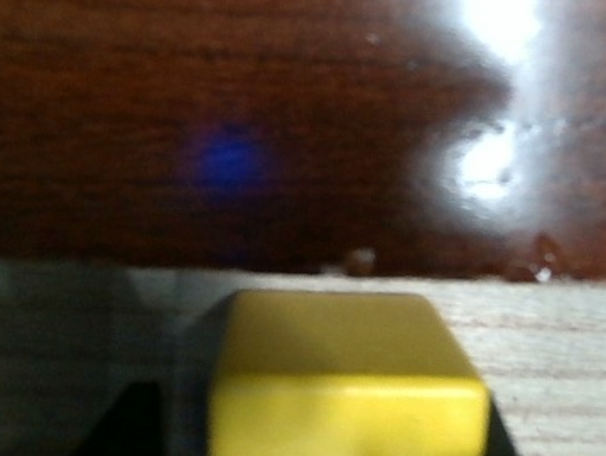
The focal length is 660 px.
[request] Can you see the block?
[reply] yes
